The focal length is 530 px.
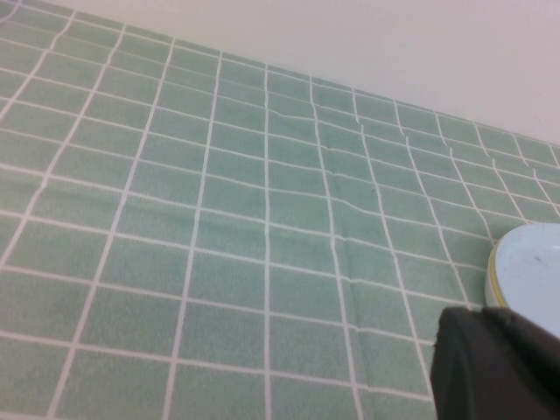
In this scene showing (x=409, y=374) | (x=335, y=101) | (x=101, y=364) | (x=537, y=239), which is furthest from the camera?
(x=335, y=101)

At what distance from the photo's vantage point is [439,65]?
58.3cm

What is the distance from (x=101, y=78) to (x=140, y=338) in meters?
0.270

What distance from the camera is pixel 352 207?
0.422 meters

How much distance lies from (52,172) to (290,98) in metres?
0.260

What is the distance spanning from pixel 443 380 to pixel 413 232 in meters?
0.320

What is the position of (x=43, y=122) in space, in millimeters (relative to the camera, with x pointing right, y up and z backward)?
(-174, 67, -390)

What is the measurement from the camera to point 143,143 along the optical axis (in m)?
0.404

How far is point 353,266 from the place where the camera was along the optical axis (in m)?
0.366

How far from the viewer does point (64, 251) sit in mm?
305

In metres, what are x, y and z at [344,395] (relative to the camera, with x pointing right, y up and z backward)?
(0.033, -0.096, -0.285)

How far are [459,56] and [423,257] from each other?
0.282 meters

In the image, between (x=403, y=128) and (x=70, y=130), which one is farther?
(x=403, y=128)

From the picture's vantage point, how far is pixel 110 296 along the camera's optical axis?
290 millimetres

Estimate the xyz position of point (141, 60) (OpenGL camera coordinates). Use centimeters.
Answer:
(-13.2, 14.5, -50.1)

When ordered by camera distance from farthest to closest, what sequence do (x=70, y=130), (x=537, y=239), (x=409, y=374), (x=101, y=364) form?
(x=537, y=239)
(x=70, y=130)
(x=409, y=374)
(x=101, y=364)

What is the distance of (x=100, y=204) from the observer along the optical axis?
0.341 m

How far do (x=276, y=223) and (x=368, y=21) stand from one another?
11.06 inches

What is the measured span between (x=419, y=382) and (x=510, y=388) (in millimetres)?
241

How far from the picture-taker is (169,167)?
389mm

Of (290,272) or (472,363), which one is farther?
(290,272)

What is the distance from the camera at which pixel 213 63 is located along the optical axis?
21.31 inches

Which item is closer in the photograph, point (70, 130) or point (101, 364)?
point (101, 364)
